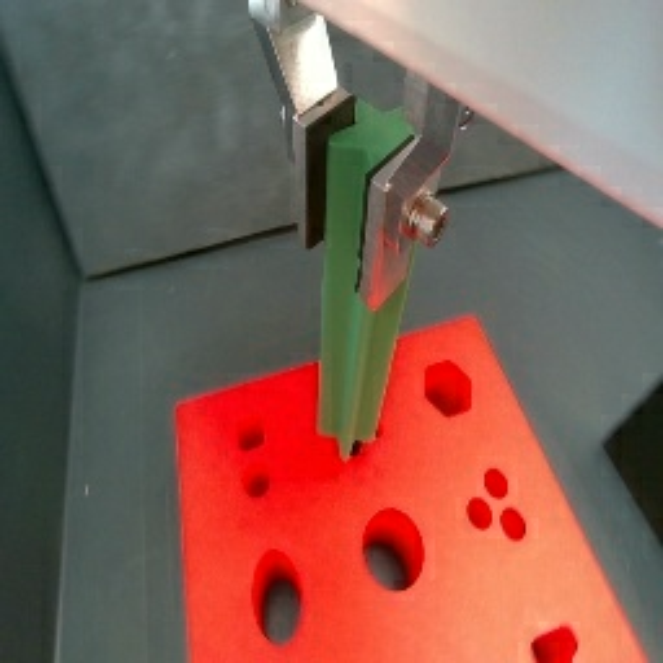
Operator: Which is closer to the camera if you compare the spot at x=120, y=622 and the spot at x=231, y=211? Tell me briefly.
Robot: Should be the spot at x=120, y=622.
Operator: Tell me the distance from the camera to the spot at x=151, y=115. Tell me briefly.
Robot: Around 37.9 centimetres.
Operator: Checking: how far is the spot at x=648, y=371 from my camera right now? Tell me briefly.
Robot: Roughly 35.5 centimetres.
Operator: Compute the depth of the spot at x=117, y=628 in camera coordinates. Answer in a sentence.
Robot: The camera is 25.7 centimetres from the spot at x=117, y=628.
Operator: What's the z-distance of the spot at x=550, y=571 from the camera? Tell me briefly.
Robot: Around 23.0 centimetres.
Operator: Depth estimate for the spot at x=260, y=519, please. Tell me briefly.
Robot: 24.2 centimetres.
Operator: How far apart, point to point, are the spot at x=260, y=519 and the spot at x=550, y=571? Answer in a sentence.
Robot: I'd say 16.9 centimetres.
